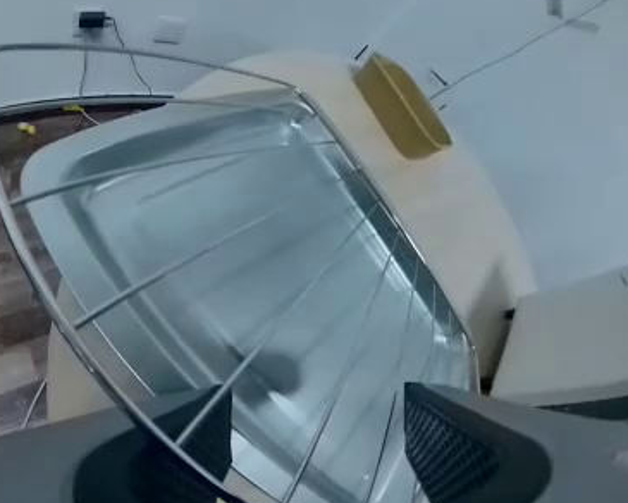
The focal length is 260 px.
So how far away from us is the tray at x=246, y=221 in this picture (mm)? 165 mm.
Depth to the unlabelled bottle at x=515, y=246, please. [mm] I don't see any unlabelled bottle in this image.
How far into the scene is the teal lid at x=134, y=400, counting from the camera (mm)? There isn't a teal lid in this view.
